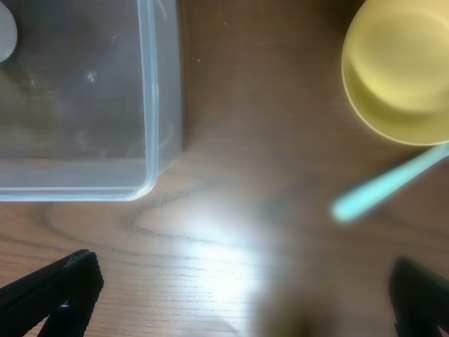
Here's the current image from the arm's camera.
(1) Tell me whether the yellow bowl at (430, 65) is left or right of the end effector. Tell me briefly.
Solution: Right, that's it.
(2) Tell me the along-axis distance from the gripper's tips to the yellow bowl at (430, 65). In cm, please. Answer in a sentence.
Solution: I'd say 18.7 cm.
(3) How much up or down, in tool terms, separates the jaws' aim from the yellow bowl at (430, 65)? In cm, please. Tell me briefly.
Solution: Estimate: 4.4 cm up.
